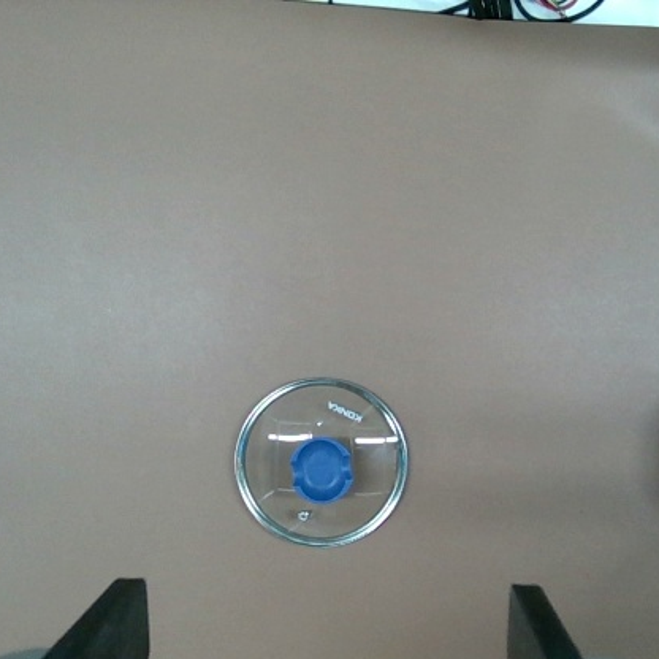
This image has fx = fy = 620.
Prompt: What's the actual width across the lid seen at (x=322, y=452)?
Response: Probably around 17.2 cm.

